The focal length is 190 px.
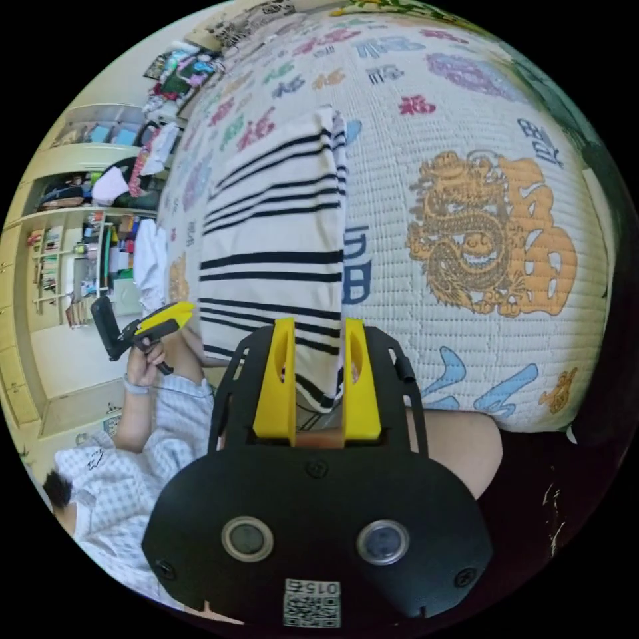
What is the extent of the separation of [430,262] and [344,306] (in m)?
0.096

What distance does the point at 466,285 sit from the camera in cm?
13.0

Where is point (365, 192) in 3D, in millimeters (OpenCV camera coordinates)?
(50, -138, 166)

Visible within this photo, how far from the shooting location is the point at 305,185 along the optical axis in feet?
0.588

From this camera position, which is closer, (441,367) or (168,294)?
(441,367)

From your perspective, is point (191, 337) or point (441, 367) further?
point (191, 337)

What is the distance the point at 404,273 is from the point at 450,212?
0.075 metres

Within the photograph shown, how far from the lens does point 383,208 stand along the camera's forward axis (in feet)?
0.524

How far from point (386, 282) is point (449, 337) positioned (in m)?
0.078

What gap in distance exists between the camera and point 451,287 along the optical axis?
0.137m

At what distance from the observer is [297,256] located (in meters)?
0.192

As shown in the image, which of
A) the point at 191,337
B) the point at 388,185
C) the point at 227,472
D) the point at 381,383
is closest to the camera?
the point at 227,472

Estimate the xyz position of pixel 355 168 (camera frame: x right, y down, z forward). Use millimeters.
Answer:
(43, -174, 165)

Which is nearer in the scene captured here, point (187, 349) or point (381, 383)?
point (381, 383)

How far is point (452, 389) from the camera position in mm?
137

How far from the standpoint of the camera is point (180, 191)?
0.437 m

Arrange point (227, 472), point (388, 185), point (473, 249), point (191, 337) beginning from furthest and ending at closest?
point (191, 337)
point (388, 185)
point (473, 249)
point (227, 472)

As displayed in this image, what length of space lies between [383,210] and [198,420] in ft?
1.723

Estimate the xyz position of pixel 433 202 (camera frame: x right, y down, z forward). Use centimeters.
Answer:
(10.9, -11.2, 13.3)

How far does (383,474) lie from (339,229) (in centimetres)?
18.4

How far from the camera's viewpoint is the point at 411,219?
14.8cm

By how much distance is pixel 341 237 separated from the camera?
0.168 meters

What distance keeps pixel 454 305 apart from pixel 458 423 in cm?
11.2
